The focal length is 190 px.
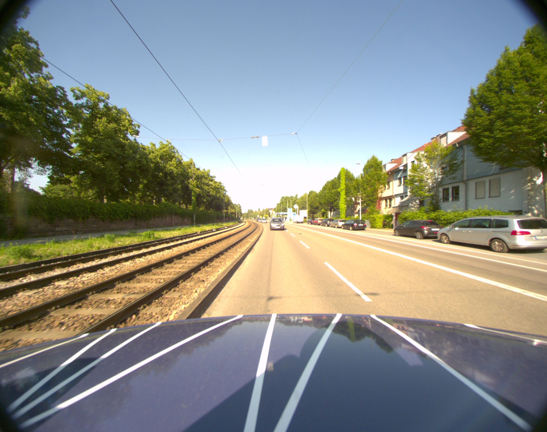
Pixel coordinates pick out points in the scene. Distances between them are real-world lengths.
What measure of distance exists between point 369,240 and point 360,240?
3.32 ft

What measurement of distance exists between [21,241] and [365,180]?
35222 mm

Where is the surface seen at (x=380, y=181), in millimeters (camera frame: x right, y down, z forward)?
(15626, -5471, 28383)

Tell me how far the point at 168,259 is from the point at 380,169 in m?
30.4

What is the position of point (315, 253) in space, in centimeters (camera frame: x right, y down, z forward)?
(191, 167, 902)

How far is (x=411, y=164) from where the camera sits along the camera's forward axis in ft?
81.3

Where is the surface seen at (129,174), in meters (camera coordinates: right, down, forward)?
(-17.96, -5.39, 23.79)

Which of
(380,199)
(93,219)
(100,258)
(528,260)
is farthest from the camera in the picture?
(380,199)

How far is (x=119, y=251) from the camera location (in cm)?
932

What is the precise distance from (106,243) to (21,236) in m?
6.96

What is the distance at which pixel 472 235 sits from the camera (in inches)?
405

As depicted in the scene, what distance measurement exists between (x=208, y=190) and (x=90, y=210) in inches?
1591

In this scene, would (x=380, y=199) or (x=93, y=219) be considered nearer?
(x=93, y=219)

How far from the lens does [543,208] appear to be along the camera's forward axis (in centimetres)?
1134

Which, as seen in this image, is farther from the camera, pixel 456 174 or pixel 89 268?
pixel 456 174

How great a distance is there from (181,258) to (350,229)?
2314 centimetres

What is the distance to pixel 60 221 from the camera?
14.0m

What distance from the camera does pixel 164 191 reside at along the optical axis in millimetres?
33943

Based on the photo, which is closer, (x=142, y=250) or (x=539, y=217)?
(x=142, y=250)

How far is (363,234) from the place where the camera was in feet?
71.5

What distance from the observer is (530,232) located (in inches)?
327

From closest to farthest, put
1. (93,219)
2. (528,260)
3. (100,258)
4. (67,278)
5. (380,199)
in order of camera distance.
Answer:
(67,278)
(100,258)
(528,260)
(93,219)
(380,199)

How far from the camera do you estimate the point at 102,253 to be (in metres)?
8.55
